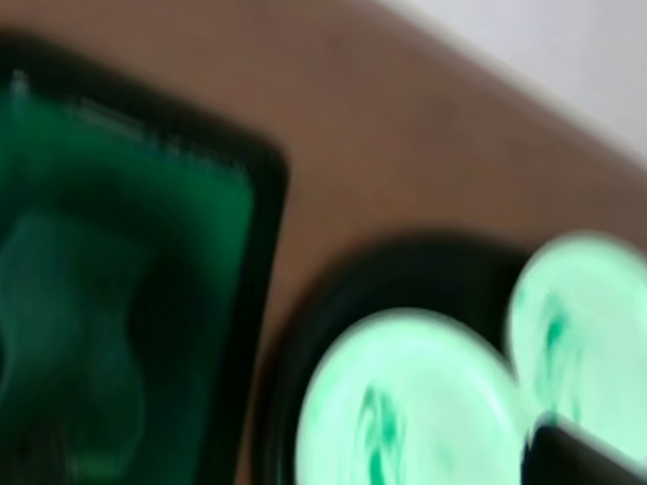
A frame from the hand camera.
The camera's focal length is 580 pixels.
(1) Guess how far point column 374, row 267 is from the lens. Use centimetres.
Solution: 39 centimetres
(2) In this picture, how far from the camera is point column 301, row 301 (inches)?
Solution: 14 inches
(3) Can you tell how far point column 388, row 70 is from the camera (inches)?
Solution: 21 inches
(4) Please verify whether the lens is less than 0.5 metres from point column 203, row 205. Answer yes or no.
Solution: Yes
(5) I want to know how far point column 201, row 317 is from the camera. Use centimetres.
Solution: 32 centimetres
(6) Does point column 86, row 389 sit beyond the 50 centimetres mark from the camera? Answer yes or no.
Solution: No
